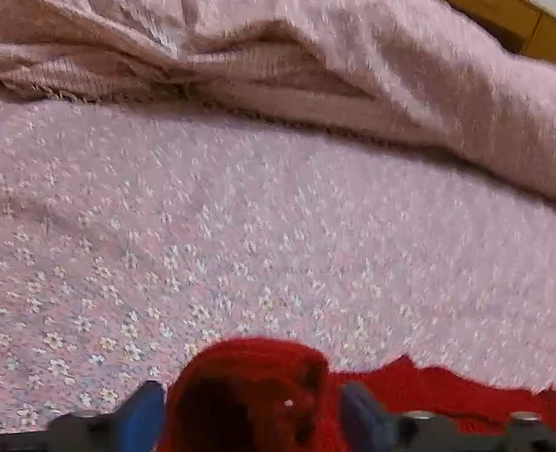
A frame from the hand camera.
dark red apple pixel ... no dark red apple in view
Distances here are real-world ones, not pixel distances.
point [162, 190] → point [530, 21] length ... 226.9 cm
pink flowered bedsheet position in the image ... [60, 275]
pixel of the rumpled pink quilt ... [254, 18]
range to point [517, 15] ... 196.6 cm
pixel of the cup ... not in frame
